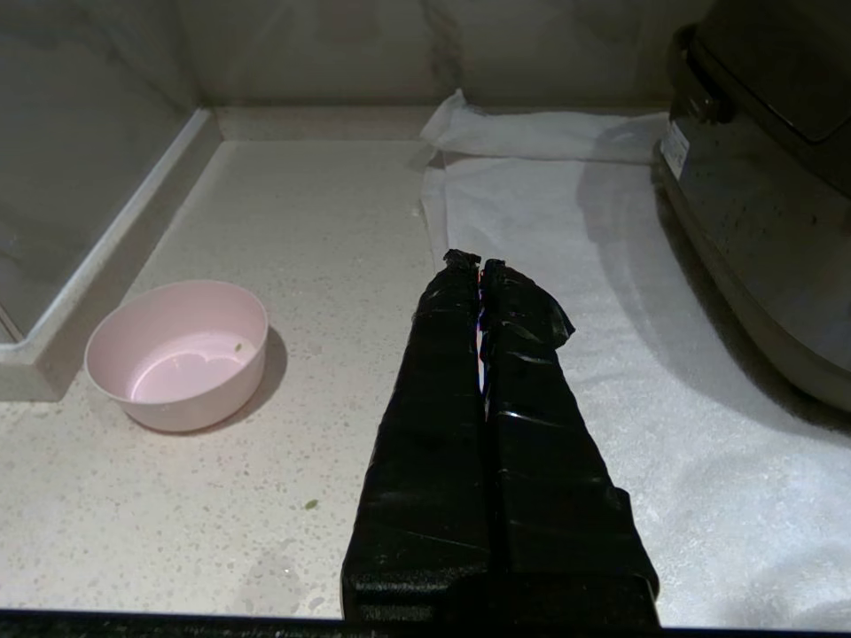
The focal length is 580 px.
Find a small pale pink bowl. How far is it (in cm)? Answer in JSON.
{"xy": [175, 348], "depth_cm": 42.5}
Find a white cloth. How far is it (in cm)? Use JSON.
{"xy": [809, 508], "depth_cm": 33.0}
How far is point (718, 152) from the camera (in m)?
0.394
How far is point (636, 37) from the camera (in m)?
0.609
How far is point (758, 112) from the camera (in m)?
0.343
